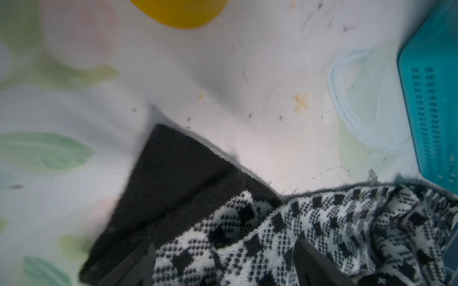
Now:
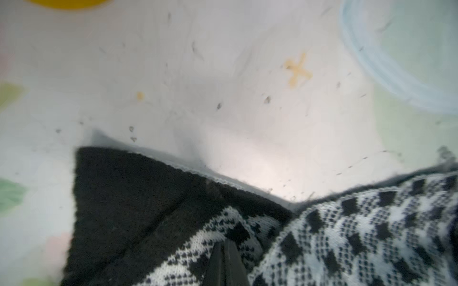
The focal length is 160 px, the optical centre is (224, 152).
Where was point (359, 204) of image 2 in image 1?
[322, 201]
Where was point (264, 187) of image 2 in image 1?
[267, 180]
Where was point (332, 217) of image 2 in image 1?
[305, 208]
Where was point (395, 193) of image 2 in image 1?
[343, 196]
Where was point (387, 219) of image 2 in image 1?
[337, 215]
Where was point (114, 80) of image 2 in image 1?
[187, 81]
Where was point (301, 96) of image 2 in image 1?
[300, 119]
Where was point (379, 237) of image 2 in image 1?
[331, 227]
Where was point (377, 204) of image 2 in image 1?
[332, 203]
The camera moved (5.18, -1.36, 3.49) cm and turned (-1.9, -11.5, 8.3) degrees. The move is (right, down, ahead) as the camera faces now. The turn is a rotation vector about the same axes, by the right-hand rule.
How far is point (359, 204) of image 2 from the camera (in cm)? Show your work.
Match in image 1: (322, 201)
Lens distortion: small
Without the rotation = (322, 201) rotated by (1.9, 11.5, -8.3) degrees = (379, 184)
Shift in x = 379 - 359 = 20 px
Pixels from centre = 379 - 224 = 155 px
Depth = (focal length · move right - pixels from centre · move ahead) / shift = (160 · 5.18 - 155 · 3.49) / 20 = (828.8 - 540.95) / 20 = 287.85 / 20 = 14.4 cm
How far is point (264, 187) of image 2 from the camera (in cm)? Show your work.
Match in image 1: (267, 180)
Lens distortion: small
Without the rotation = (267, 180) rotated by (1.9, 11.5, -8.3) degrees = (307, 167)
Shift in x = 307 - 264 = 43 px
Pixels from centre = 307 - 224 = 83 px
Depth = (focal length · move right - pixels from centre · move ahead) / shift = (160 · 5.18 - 83 · 3.49) / 43 = (828.8 - 289.67) / 43 = 539.13 / 43 = 12.5 cm
